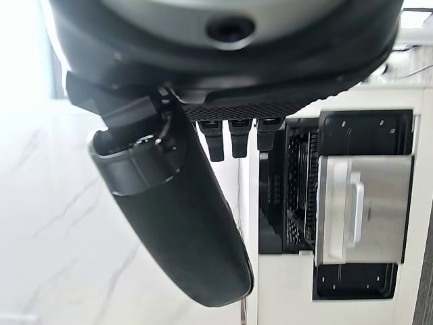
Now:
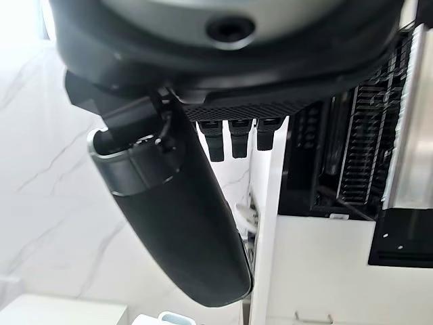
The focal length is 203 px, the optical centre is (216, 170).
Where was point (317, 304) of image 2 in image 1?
[288, 321]
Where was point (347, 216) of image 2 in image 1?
[311, 252]
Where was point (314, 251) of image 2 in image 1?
[286, 277]
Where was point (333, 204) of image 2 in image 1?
[301, 242]
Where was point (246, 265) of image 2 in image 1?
on the gripper
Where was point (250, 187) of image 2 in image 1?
[240, 222]
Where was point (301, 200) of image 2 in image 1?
[276, 237]
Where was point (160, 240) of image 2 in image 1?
on the gripper
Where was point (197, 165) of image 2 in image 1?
on the gripper
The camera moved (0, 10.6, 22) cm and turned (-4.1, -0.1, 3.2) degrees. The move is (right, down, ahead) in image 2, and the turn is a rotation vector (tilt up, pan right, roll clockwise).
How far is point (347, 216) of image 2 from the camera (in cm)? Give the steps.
Same point in image 1: (311, 252)
Lens distortion: small
With the camera's turn undone = (311, 252) rotated by (4.1, 0.1, -3.2) degrees = (313, 230)
Parallax in x = 313 - 347 = -34 px
Pixels from centre = 313 - 216 = 97 px
Depth = (focal length × move right - pixels from centre × move ahead) / parallax = (203 × 0 - 97 × 22) / (-34) = (0 - 2134) / (-34) = -2134 / (-34) = 62.8 cm
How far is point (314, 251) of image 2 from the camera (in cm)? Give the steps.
Same point in image 1: (286, 277)
Lens distortion: small
With the camera's turn undone = (286, 277) rotated by (4.1, 0.1, -3.2) degrees = (289, 255)
Parallax in x = 289 - 314 = -25 px
Pixels from centre = 289 - 216 = 73 px
Depth = (focal length × move right - pixels from centre × move ahead) / parallax = (203 × 0 - 73 × 22) / (-25) = (0 - 1606) / (-25) = -1606 / (-25) = 64.2 cm
